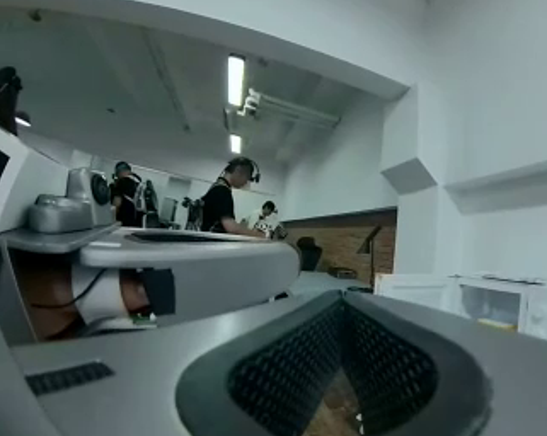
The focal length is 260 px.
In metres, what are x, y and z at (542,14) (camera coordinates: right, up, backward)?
(1.136, 0.881, -0.495)

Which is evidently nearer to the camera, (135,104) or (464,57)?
(464,57)

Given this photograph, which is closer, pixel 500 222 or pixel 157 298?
pixel 157 298

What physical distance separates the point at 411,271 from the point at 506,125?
97.9cm

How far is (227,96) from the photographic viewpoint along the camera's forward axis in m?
3.624

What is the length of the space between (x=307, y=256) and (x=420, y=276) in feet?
8.253

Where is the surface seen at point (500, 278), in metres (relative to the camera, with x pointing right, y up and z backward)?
(0.745, -0.247, -0.665)

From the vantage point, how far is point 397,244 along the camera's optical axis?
1.571 m

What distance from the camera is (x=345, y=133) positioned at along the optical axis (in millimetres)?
3142

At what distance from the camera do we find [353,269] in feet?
8.801

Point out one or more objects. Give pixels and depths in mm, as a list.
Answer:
- microwave (496,300): 866 mm

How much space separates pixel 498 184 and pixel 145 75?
5.554m

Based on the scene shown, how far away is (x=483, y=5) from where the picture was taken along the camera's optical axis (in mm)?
837

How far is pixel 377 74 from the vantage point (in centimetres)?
130.2

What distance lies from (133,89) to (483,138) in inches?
245.79

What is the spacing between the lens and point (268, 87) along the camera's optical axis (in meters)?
3.691

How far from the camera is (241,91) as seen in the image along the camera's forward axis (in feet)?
10.874

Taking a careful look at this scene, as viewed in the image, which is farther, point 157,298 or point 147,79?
point 147,79
